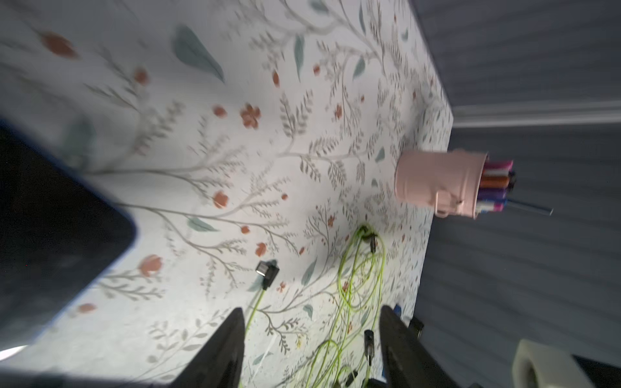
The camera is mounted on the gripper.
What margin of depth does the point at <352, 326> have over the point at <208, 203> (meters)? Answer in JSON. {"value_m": 0.189}
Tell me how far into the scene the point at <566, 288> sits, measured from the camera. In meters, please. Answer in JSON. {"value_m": 0.471}
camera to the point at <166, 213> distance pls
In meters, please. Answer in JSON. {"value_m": 0.129}
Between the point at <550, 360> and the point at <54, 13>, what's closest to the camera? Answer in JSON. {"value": "point at <54, 13>"}
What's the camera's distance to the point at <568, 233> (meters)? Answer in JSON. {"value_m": 0.482}
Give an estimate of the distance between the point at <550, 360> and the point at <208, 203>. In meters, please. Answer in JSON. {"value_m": 0.212}
